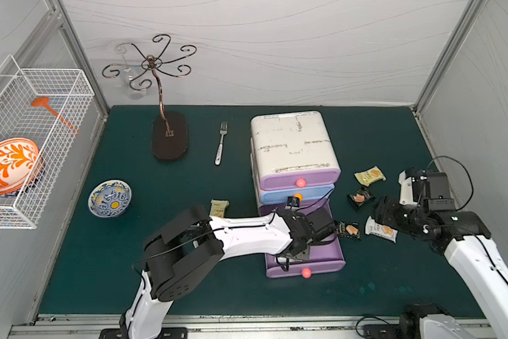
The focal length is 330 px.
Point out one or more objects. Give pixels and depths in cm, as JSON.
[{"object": "black cookie packet one", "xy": [356, 201], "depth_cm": 98.0}, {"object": "gold cookie packet two", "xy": [367, 178], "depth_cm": 102.9}, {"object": "orange spatula", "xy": [40, 101], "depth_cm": 78.9}, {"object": "black metal mug tree", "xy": [169, 133], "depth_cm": 113.2}, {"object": "silver fork", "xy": [223, 129], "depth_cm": 117.1}, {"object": "white wire basket", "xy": [21, 143], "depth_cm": 64.7}]
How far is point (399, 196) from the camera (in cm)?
74.4
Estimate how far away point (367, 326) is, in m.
0.77
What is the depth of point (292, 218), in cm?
66.2
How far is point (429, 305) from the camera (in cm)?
68.5
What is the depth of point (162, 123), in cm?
107.8
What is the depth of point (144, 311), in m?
0.56
